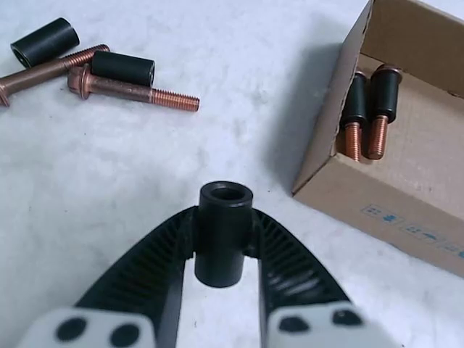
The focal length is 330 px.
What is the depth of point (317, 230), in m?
0.184
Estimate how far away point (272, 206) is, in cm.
18.6
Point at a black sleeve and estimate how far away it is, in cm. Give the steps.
Pixel: (224, 243)
Edge pixels: (226, 181), (226, 287)
Size in the image = 287 - 181 = 106 px
True size ≈ 4.1 cm
Depth = focal length * true size / size in the image = 330 * 4.1 / 106 = 12.8 cm
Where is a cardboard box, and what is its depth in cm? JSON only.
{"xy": [378, 196], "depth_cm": 15.1}
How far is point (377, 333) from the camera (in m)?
0.072
